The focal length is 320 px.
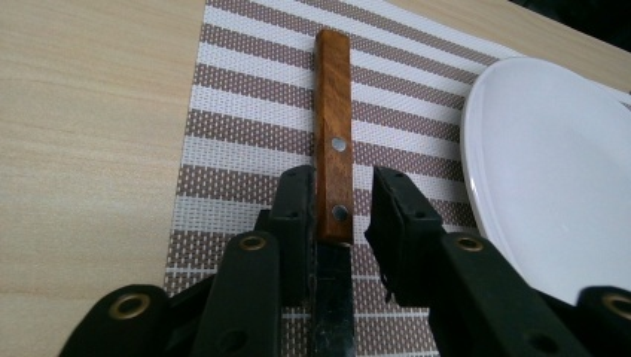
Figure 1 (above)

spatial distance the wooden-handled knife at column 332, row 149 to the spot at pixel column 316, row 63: 2 inches
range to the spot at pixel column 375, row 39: 7 inches
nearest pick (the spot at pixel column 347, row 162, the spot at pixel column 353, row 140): The spot at pixel column 347, row 162
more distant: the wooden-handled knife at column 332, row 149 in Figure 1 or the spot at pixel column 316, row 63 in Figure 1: The spot at pixel column 316, row 63 in Figure 1
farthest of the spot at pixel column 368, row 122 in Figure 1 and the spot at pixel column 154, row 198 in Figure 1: The spot at pixel column 368, row 122 in Figure 1
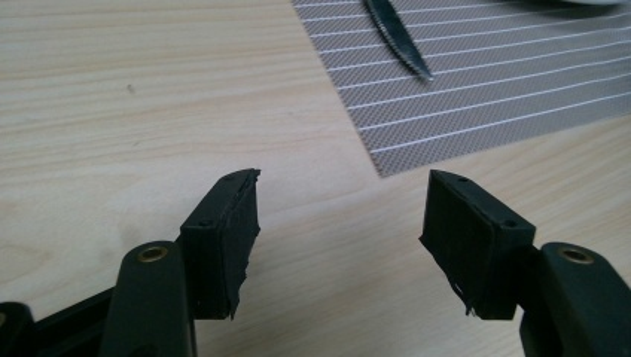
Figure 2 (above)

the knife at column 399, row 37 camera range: 7 inches
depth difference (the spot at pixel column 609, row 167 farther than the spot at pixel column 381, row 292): 2 inches
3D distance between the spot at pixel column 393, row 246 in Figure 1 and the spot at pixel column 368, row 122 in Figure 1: 3 inches
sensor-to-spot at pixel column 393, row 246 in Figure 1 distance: 3 inches
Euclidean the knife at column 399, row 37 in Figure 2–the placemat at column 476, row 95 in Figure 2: 2 inches
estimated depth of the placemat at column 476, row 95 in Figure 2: 7 inches
